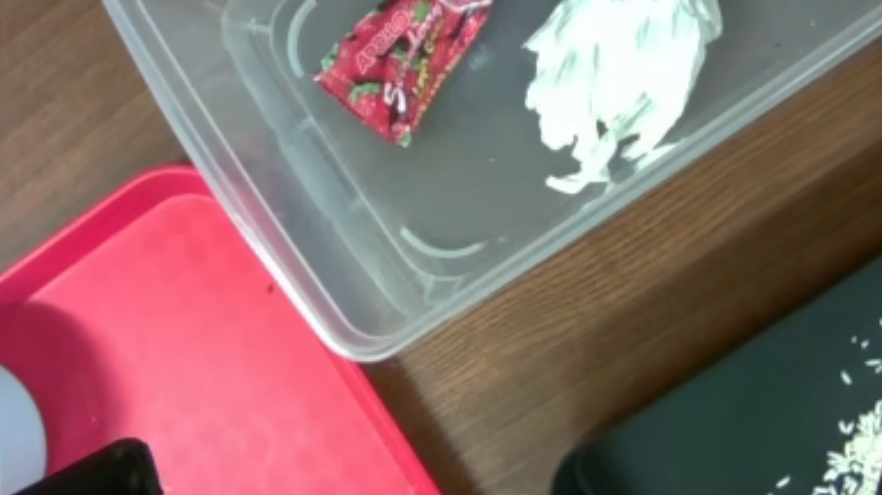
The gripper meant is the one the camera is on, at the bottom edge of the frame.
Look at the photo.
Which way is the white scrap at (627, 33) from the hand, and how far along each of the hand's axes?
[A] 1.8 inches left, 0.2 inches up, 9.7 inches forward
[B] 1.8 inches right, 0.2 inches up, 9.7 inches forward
B
